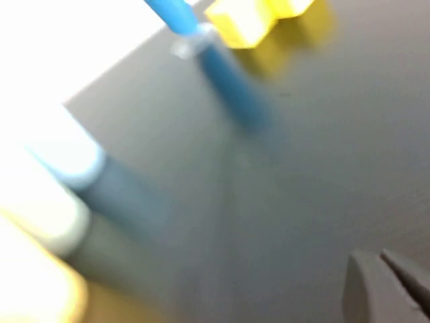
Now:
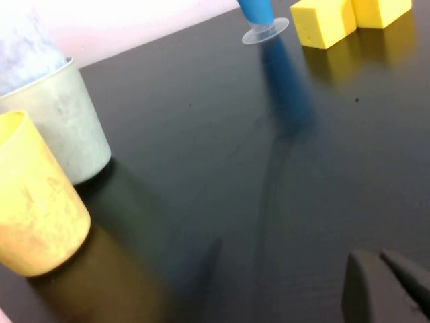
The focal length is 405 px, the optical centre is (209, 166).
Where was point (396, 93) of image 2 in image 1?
[323, 78]
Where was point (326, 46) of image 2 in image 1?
[252, 45]
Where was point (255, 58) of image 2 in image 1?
[194, 72]
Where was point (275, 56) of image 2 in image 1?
[212, 66]
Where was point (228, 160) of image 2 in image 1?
[186, 183]
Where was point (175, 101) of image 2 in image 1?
[130, 134]
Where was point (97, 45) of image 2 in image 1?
[50, 94]
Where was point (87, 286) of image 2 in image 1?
out of view
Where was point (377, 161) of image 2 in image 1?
[317, 150]
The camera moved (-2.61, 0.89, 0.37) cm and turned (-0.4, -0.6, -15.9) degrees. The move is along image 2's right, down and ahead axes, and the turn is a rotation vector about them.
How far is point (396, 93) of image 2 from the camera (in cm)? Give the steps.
In image 1: (323, 78)
Lens distortion: small
With the camera's turn undone = (323, 78) rotated by (0.4, 0.6, 15.9) degrees = (348, 110)
Disparity in x = 348 − 396 = -48 px
Pixels from centre = 348 − 209 = 139 px
Depth = (focal length × move right − pixels from centre × move ahead) / disparity = (405 × (-2.61) − 139 × 0.37) / (-48) = (-1057.05 − 51.43) / (-48) = -1108.48 / (-48) = 23.1 cm
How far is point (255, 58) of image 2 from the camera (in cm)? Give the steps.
In image 1: (194, 72)
Lens distortion: small
With the camera's turn undone = (194, 72) rotated by (0.4, 0.6, 15.9) degrees = (225, 69)
Disparity in x = 225 − 255 = -30 px
Pixels from centre = 225 − 209 = 16 px
Depth = (focal length × move right − pixels from centre × move ahead) / disparity = (405 × (-2.61) − 16 × 0.37) / (-30) = (-1057.05 − 5.92) / (-30) = -1062.97 / (-30) = 35.4 cm
